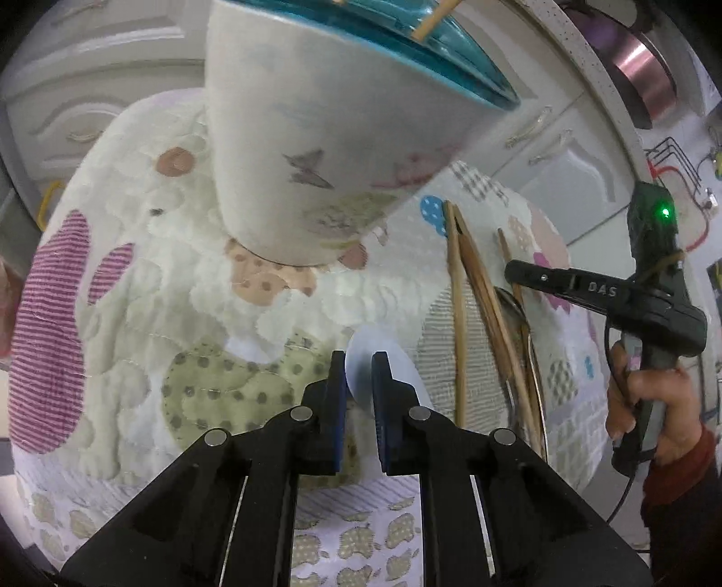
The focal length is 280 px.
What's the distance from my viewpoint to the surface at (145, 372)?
8.8cm
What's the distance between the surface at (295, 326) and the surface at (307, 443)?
6.4cm
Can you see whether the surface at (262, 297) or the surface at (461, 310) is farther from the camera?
the surface at (461, 310)
